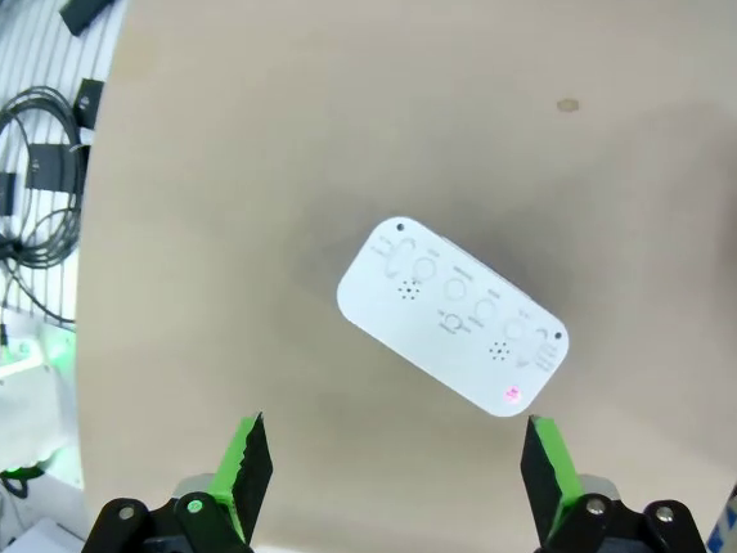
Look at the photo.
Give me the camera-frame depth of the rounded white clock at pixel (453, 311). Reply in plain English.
The estimated depth of the rounded white clock at pixel (453, 311) from the camera is 26.2 centimetres.

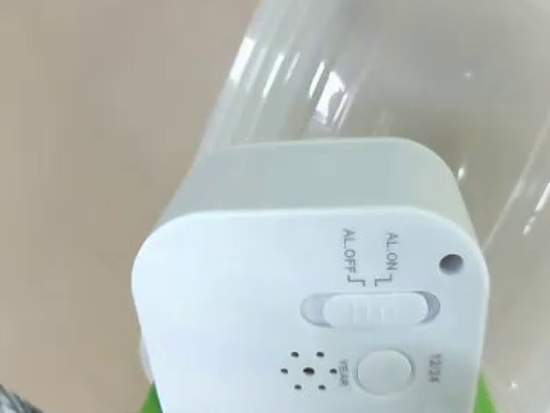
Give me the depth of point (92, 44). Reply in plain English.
The estimated depth of point (92, 44) from the camera is 35.0 centimetres.

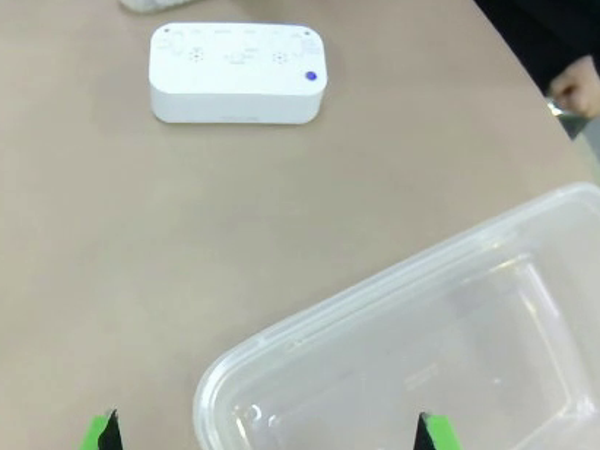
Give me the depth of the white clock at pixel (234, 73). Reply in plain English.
The estimated depth of the white clock at pixel (234, 73) from the camera is 38.9 centimetres.

